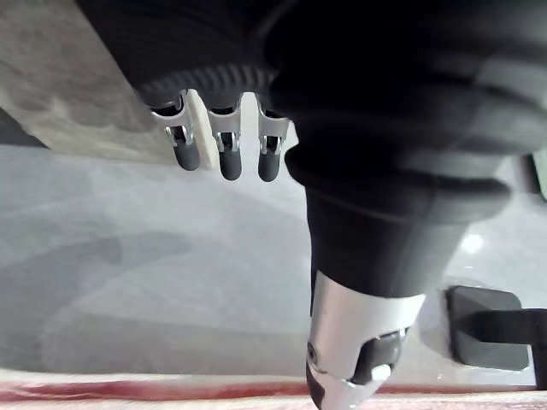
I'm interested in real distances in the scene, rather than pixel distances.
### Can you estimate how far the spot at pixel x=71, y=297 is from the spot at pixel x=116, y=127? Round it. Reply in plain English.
approx 0.10 m

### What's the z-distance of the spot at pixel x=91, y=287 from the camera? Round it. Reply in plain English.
It's 0.15 m away.

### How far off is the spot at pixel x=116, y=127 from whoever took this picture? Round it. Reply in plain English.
0.15 m or so.

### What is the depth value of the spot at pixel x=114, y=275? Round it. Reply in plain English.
The spot at pixel x=114, y=275 sits about 0.15 m away.

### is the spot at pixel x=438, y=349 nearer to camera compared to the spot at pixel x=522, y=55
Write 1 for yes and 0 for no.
0

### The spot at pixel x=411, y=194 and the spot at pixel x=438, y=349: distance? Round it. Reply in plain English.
It's about 0.17 m.

